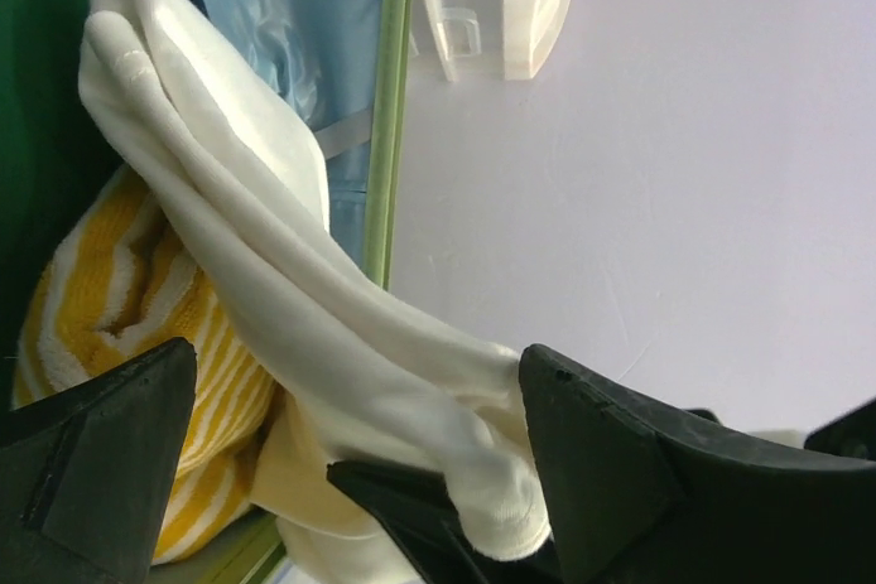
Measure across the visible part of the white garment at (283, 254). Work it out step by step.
Actual size: about 17.2 cm
Edge pixels: (85, 41), (545, 537)
Size in pixels = sqrt((545 - 85)^2 + (537 - 41)^2) = 676 px
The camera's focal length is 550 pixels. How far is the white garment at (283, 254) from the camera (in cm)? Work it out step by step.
Depth = focal length * actual size / size in pixels = 550 * 17.2 / 676 = 14.0 cm
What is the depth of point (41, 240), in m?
0.157
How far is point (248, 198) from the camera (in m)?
0.138
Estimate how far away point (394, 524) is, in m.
0.184
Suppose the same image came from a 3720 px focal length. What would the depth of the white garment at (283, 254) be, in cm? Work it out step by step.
Depth = focal length * actual size / size in pixels = 3720 * 17.2 / 676 = 94.7 cm
